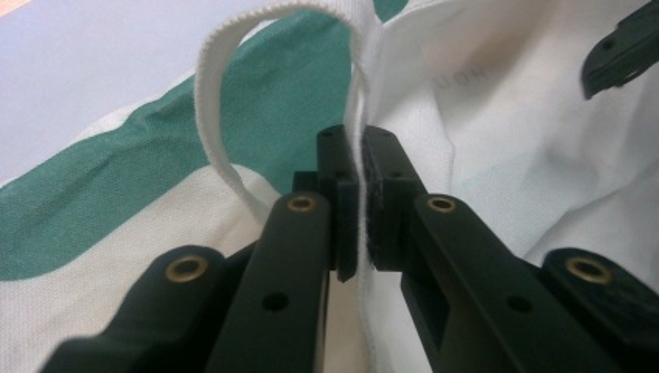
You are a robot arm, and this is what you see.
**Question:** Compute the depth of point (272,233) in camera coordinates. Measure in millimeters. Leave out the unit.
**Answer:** 71

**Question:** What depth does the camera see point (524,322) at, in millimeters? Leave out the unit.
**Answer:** 49

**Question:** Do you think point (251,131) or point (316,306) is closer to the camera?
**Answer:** point (316,306)

